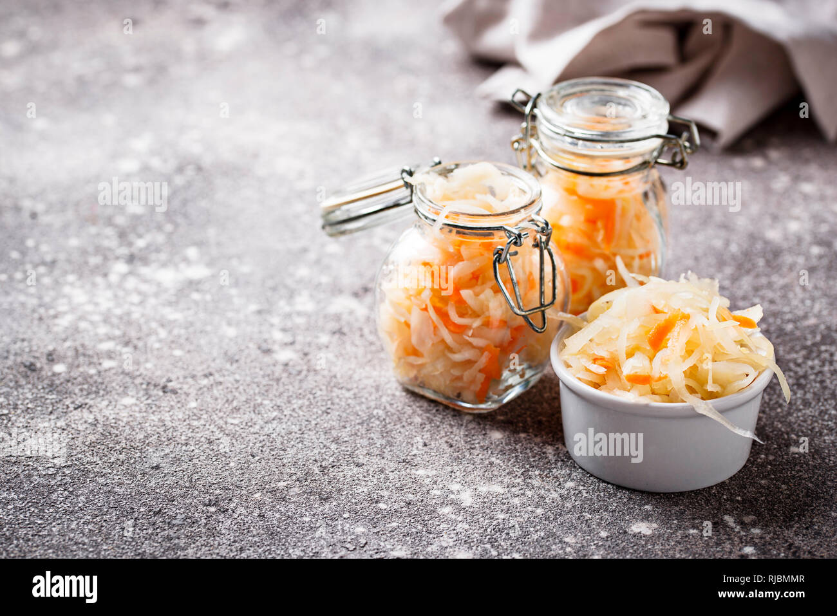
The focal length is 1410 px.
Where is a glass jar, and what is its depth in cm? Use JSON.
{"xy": [461, 288], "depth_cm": 58.6}
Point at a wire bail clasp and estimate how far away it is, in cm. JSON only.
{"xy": [507, 259], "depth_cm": 57.5}
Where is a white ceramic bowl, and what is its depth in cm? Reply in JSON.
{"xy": [653, 434], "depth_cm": 55.6}
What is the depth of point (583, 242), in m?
0.624
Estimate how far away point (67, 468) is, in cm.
58.8
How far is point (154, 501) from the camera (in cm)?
57.1
